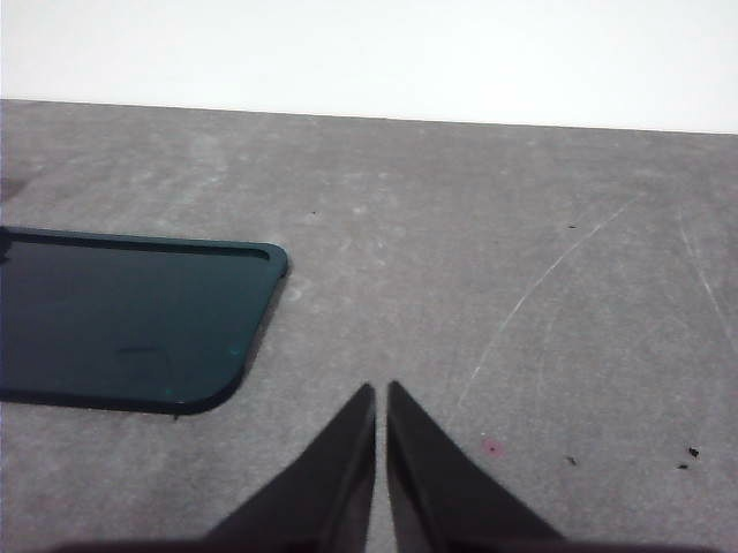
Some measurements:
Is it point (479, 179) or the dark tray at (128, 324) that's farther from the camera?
Point (479, 179).
